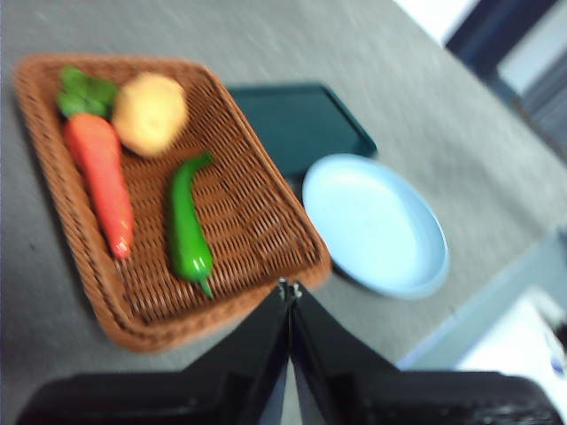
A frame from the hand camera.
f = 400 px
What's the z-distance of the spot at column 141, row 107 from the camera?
36.1 cm
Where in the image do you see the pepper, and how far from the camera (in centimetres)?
column 189, row 232, 33.8 cm
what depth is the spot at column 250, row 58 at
60.8 cm
